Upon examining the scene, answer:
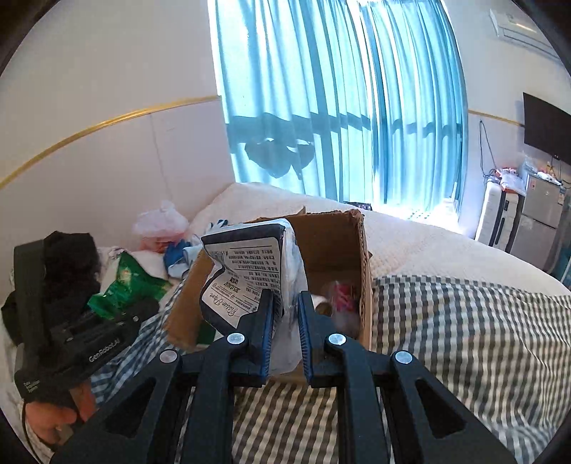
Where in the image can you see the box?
(360, 271)

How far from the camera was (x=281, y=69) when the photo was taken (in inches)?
39.66

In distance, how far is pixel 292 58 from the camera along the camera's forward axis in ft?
3.44

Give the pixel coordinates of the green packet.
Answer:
(129, 282)

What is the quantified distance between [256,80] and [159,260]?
1.00 metres

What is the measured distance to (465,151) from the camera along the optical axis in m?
1.22

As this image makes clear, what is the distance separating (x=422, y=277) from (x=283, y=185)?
3.467 feet

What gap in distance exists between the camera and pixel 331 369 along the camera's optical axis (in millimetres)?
66

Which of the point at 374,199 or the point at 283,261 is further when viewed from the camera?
the point at 374,199

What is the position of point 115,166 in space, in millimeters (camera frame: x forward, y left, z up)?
(578, 613, 256)

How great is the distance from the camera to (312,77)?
1211 millimetres

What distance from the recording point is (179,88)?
0.67 metres

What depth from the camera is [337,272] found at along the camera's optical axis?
39.0 centimetres

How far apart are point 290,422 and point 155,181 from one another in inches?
33.61

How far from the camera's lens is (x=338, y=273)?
38.7 centimetres

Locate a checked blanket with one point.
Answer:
(464, 339)

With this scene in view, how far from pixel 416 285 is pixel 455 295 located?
73 millimetres

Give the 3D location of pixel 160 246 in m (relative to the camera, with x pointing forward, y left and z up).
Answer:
(0.643, 0.418, -0.028)

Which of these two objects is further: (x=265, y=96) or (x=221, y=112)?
(x=265, y=96)

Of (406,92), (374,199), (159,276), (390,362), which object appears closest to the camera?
(390,362)
